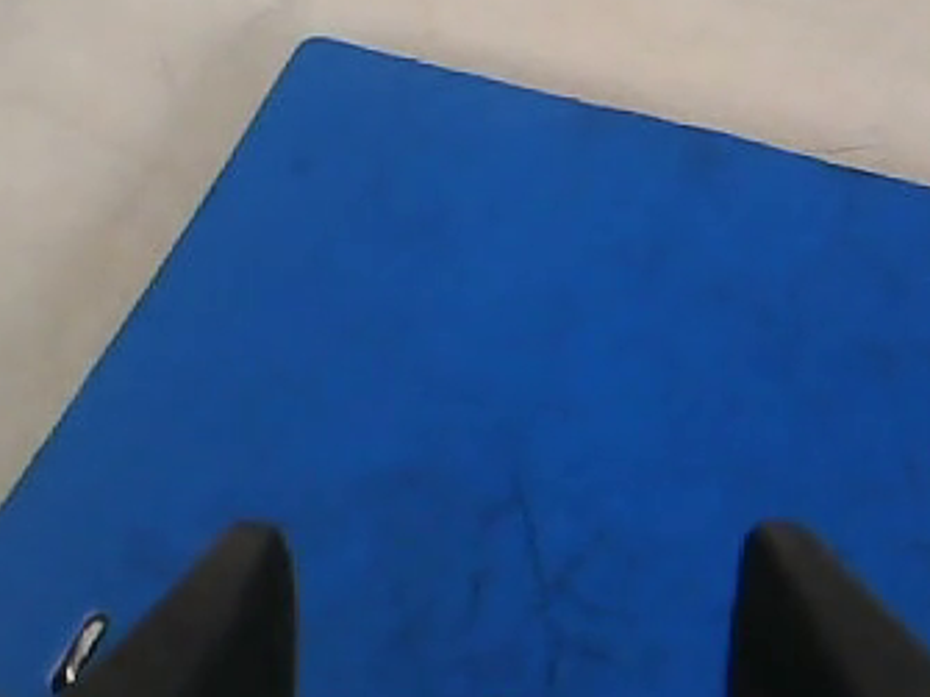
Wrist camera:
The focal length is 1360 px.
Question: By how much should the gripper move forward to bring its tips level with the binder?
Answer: 13.8 cm.

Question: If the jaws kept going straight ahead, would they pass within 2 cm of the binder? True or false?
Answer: False.

